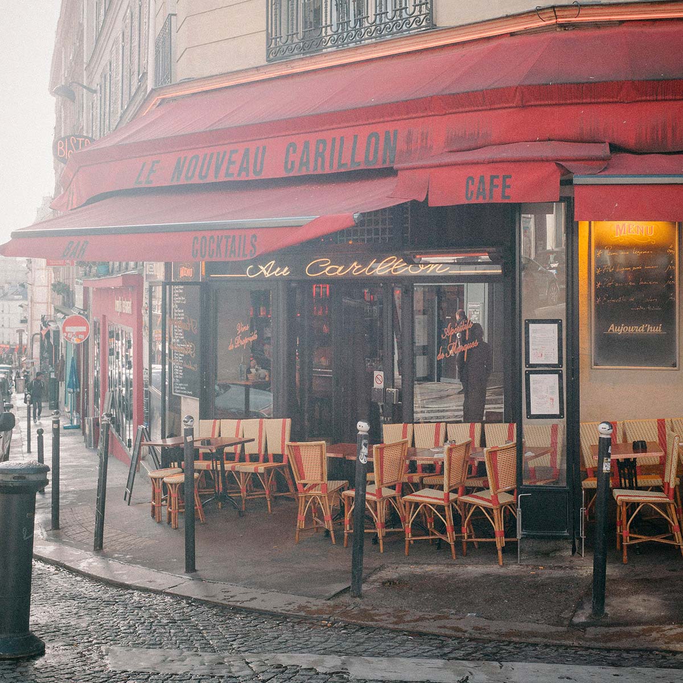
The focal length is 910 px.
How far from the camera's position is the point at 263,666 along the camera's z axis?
5238mm

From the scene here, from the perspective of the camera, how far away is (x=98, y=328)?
19688 millimetres

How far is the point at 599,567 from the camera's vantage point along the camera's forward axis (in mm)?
6008

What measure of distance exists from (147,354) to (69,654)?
877cm

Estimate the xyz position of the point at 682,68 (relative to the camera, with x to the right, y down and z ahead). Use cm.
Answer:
(281, -225, 750)

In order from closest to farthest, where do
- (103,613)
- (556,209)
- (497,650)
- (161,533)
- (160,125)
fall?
1. (497,650)
2. (103,613)
3. (556,209)
4. (161,533)
5. (160,125)

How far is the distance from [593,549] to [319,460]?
2589 millimetres

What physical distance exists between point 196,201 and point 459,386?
3.44 meters

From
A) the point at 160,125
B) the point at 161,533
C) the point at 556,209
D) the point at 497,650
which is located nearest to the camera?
the point at 497,650

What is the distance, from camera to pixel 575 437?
25.0 ft

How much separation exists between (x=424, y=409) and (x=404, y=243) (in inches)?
70.4

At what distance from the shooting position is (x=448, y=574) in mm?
7219

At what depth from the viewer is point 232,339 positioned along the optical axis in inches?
436

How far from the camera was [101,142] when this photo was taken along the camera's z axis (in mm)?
11922

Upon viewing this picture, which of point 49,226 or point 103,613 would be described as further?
point 49,226

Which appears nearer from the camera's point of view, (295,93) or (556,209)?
(556,209)

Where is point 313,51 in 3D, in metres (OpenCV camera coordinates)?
(-0.32, -3.30, 10.34)

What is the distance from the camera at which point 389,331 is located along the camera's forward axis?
10.2 meters

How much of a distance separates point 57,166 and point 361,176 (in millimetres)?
29650

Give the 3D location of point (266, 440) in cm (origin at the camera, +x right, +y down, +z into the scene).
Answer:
(-87, 115, 1056)

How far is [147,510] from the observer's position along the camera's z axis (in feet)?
34.6

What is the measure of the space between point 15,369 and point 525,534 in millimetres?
58673

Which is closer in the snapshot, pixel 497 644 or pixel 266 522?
pixel 497 644
